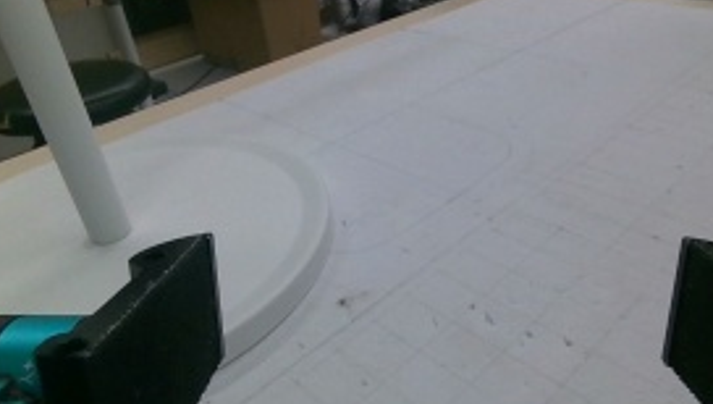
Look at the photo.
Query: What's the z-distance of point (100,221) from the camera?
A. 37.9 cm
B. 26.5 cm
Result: B
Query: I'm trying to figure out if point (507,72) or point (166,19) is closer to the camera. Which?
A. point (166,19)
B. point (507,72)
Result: B
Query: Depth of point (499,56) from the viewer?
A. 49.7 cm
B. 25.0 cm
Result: A
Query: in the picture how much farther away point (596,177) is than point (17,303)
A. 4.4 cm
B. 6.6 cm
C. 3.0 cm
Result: B
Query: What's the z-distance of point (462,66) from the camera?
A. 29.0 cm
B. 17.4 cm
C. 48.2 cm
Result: C
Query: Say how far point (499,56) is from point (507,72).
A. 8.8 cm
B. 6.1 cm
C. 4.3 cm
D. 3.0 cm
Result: C
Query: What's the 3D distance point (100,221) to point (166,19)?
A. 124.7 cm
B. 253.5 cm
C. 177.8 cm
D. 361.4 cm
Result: B
